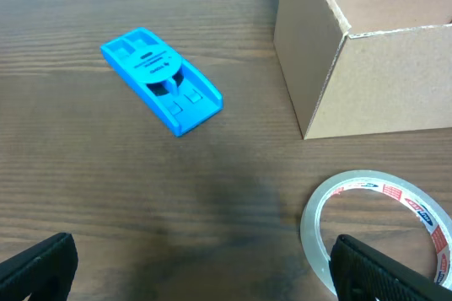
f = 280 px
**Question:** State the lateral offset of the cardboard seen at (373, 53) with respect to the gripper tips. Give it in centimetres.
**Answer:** That's 10.0 centimetres right.

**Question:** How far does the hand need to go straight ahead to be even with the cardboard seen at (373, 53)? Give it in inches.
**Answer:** The cardboard seen at (373, 53): 3.7 inches.

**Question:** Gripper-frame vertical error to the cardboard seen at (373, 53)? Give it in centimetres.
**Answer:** It's 5.5 centimetres up in the gripper's frame.

